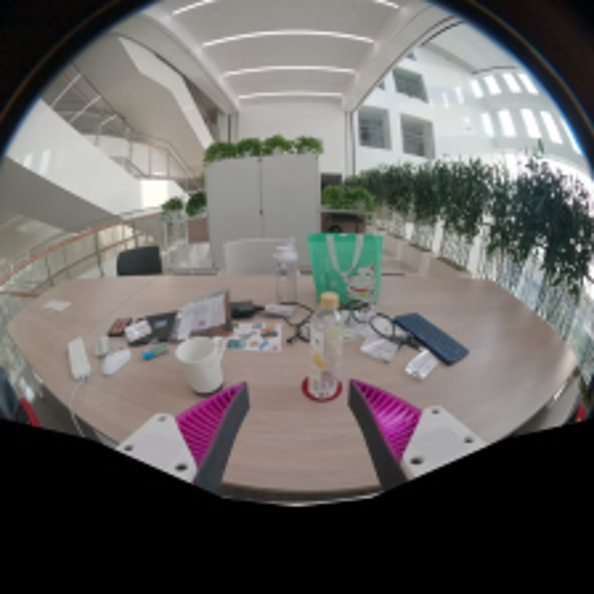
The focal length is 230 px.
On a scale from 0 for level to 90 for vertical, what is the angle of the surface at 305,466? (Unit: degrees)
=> 0
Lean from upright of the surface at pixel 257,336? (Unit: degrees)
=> 89
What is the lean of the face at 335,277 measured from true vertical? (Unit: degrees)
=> 1
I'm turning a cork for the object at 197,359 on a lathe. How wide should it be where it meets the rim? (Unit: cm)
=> 7.7
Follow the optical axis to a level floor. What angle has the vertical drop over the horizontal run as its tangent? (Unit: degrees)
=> 25
